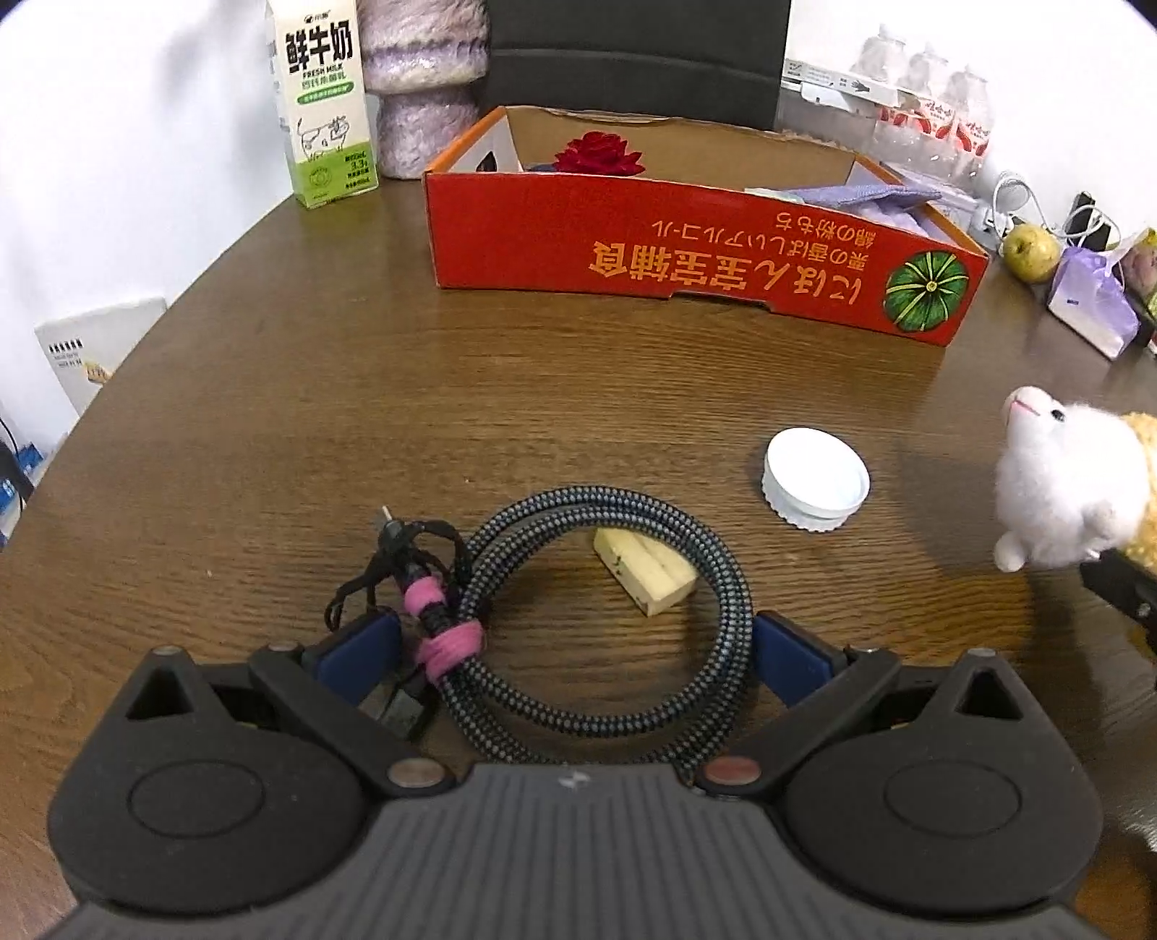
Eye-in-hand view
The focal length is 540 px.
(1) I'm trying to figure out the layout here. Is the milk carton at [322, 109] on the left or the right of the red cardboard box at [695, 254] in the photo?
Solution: left
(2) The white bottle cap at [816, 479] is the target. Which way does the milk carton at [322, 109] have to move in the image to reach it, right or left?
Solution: right
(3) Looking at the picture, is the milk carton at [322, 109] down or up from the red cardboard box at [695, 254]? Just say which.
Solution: up
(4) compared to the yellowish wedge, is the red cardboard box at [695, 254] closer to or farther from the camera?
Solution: farther
